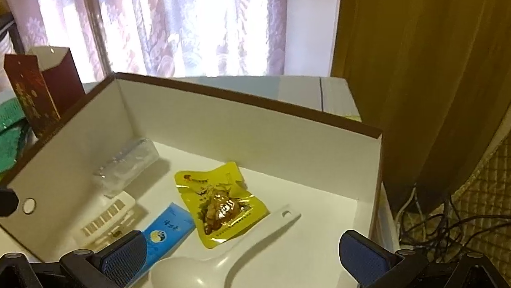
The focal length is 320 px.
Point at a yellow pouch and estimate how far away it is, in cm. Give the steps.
Position in the image: (223, 209)
Opposite edges: (190, 212), (244, 185)
Span in pixels = sqrt((244 - 190)^2 + (212 - 185)^2) = 60 px
Actual span: about 6.8 cm
Depth = focal length * actual span / span in pixels = 320 * 6.8 / 60 = 36.3 cm
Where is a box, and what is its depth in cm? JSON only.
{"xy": [312, 160], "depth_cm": 34.8}
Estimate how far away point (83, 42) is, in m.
1.32
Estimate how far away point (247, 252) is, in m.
0.33
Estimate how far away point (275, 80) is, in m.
0.56
